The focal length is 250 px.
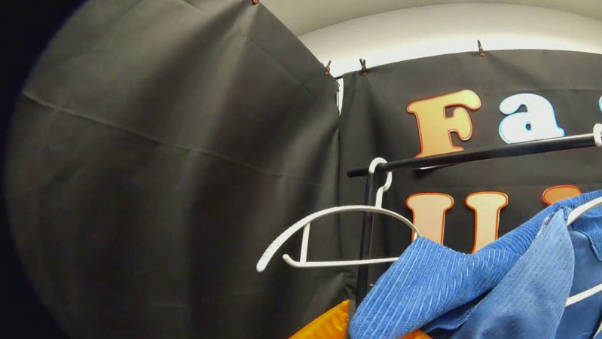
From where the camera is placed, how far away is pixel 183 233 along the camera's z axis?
46.1 centimetres

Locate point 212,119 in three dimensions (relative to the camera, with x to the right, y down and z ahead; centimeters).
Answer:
(-22.3, -13.8, 55.6)

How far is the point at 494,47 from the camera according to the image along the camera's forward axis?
2.068 feet

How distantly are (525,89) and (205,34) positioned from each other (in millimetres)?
1021

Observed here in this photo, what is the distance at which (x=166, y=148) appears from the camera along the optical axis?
45.4 centimetres

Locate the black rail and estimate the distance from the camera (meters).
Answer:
[530, 146], 0.176 meters

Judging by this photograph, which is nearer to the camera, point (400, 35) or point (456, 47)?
point (456, 47)

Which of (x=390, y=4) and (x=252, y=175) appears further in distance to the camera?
(x=390, y=4)

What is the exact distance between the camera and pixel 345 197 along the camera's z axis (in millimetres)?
919

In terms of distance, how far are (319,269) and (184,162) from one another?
2.040 ft

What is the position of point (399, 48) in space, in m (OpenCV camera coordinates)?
(0.699, -1.101, 1.555)

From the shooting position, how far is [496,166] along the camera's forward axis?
531 mm

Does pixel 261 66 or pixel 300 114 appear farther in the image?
pixel 300 114

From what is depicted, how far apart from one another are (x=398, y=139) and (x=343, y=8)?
6.317 feet

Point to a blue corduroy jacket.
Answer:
(522, 285)

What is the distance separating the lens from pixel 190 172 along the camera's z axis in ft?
1.635

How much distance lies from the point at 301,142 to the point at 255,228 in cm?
38.1

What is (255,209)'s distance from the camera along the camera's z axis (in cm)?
64.2

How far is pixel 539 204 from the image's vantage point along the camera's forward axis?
1.317 ft
